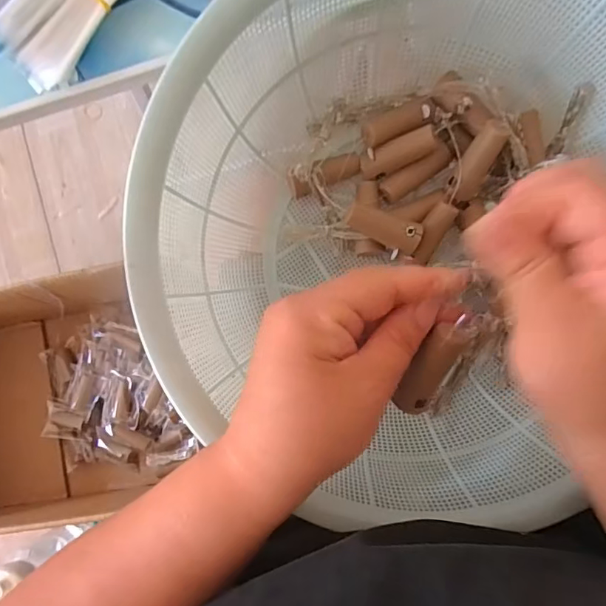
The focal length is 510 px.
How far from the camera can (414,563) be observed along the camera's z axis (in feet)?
0.663

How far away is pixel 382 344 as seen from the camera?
221 millimetres

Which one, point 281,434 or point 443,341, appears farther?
point 443,341

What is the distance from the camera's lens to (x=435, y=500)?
11.69 inches

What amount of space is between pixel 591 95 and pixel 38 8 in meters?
0.342

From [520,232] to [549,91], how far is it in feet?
0.623

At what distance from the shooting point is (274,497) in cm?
21.0

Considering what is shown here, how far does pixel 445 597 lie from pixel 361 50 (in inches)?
12.53

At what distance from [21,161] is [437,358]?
0.912m

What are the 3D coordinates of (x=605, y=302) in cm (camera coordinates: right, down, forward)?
(11.2, 0.1, 19.5)

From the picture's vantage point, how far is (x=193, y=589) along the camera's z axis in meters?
0.217

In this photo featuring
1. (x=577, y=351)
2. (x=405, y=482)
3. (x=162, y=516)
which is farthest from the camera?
(x=405, y=482)

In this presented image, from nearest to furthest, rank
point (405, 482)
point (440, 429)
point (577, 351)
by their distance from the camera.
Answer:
point (577, 351)
point (405, 482)
point (440, 429)

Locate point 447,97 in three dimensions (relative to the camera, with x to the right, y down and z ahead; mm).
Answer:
(93, -130, 353)

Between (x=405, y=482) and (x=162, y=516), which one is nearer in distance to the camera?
(x=162, y=516)

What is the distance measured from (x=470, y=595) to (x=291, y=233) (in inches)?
10.30

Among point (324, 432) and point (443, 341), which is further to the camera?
point (443, 341)

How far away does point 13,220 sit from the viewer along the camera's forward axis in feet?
2.980

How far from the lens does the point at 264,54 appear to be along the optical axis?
0.314 meters

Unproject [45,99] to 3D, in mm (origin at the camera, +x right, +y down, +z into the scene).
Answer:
(-165, -127, 333)

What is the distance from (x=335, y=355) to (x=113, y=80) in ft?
0.772

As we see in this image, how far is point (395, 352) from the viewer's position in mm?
220

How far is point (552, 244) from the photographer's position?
0.689 ft
